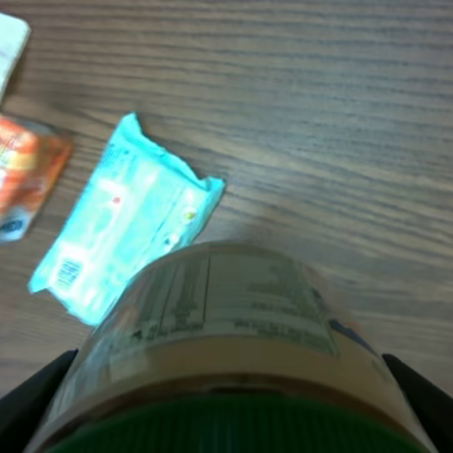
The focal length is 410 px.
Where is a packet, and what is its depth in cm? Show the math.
Location: (146, 203)
Opposite edges: (79, 318), (172, 155)
Apparent size = √((172 - 79)² + (318 - 155)²) = 188 px
Actual size ≈ 12.1 cm
Depth = focal length · actual size / apparent size = 410 · 12.1 / 188 = 26.4 cm
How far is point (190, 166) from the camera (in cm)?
26.3
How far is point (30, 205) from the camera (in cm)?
26.1
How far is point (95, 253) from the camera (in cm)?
25.2
